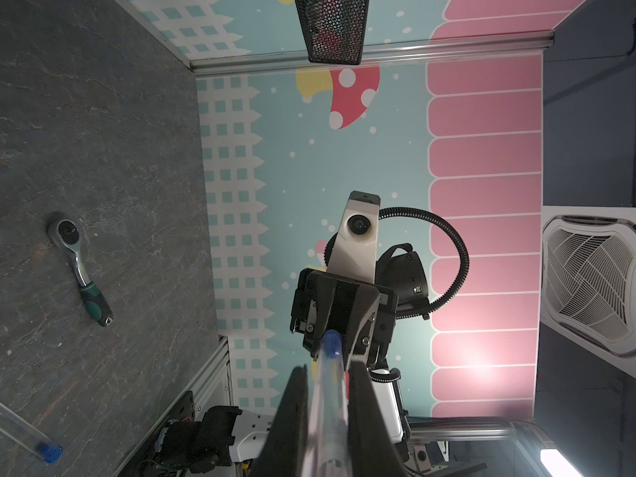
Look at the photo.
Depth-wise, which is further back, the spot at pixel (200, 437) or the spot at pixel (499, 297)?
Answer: spot at pixel (499, 297)
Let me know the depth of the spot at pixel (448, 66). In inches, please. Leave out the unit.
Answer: 28
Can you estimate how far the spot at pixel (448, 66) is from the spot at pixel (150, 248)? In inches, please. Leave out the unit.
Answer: 33
